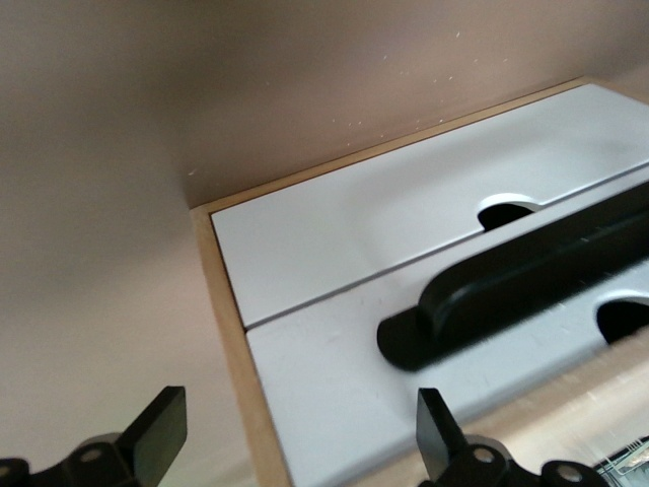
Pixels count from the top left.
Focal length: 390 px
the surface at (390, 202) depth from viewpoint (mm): 261
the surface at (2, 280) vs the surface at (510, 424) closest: surface at (510, 424)
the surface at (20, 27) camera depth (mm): 176
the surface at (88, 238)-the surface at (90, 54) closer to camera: surface at (90, 54)
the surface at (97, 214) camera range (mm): 244
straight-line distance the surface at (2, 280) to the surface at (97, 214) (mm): 73
